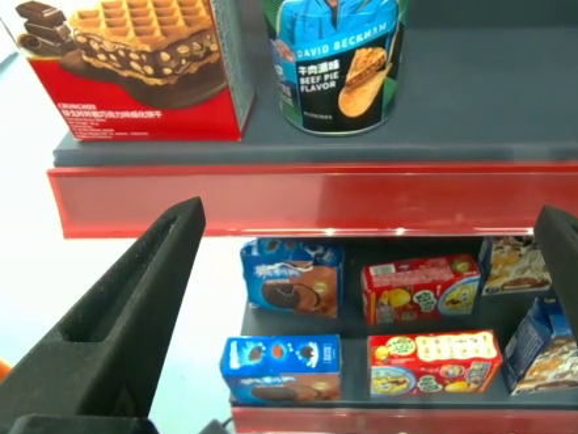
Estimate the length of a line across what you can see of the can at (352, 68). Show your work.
True size ~ 6.1 cm
Edges: (274, 68), (399, 68)
Apparent size = 399 - 274 = 125 px
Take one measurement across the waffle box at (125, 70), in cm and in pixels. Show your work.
True size ~ 9.9 cm
Edges: (34, 70), (247, 70)
Apparent size = 247 - 34 = 213 px
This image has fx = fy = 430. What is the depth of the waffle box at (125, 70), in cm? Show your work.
Distance = focal length * true size / apparent size = 430 * 9.9 / 213 = 20.0 cm
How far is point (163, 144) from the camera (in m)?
0.226
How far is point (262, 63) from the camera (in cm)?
26.3
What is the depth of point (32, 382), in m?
0.071
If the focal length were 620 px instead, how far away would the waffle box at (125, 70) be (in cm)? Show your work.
Distance = focal length * true size / apparent size = 620 * 9.9 / 213 = 28.8 cm
